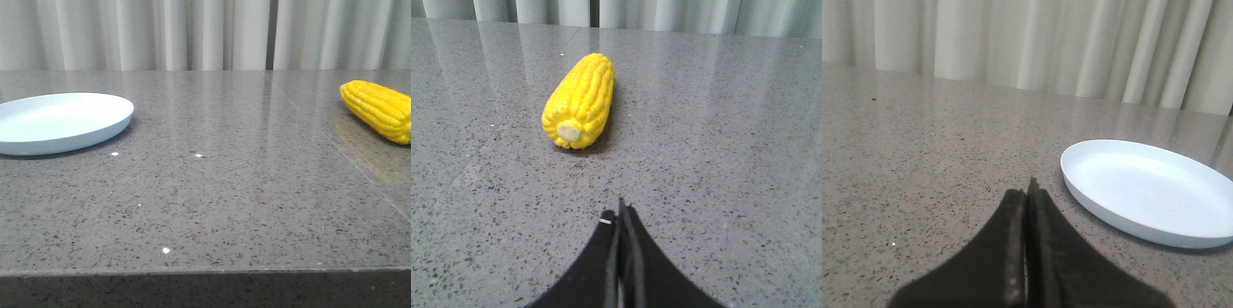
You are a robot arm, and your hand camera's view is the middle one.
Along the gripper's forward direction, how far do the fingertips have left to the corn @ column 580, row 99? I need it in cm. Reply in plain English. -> 14.5 cm forward.
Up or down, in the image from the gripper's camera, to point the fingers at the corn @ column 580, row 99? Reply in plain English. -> Up, toward the corn @ column 580, row 99.
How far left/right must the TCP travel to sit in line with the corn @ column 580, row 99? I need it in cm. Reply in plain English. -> Roughly 3.0 cm to the left.
